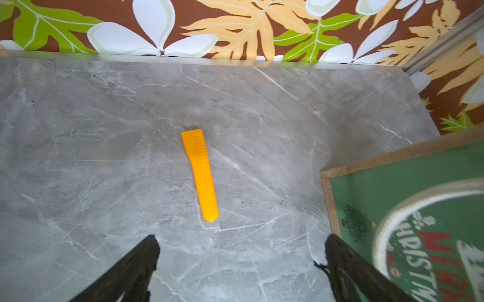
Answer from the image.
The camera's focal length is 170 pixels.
how far in front of the tool tip is the art knife, along the approach
I need it in millimeters. A rough figure will do.

Around 155 mm

Sideways adjustment for the art knife (millimeters)? A rough figure will do.

62 mm to the left

